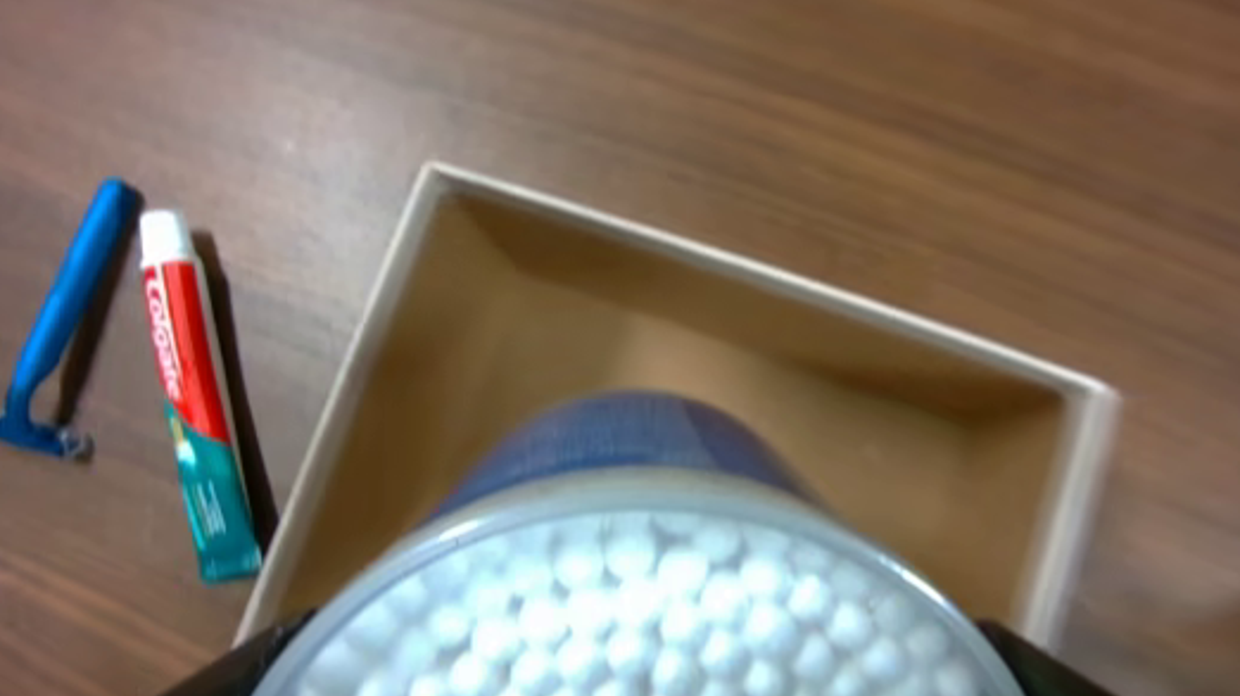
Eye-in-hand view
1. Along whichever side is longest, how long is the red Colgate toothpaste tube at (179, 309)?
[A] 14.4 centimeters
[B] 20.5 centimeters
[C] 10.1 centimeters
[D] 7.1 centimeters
[A] 14.4 centimeters
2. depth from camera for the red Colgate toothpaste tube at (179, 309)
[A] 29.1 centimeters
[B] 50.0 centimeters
[A] 29.1 centimeters
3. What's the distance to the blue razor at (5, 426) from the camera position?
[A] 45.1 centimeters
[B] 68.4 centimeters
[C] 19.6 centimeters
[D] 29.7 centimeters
[D] 29.7 centimeters
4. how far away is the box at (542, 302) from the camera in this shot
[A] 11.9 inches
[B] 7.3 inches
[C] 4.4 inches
[A] 11.9 inches
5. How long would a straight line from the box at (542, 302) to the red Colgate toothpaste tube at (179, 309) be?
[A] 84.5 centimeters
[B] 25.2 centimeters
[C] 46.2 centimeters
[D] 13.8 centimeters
[D] 13.8 centimeters
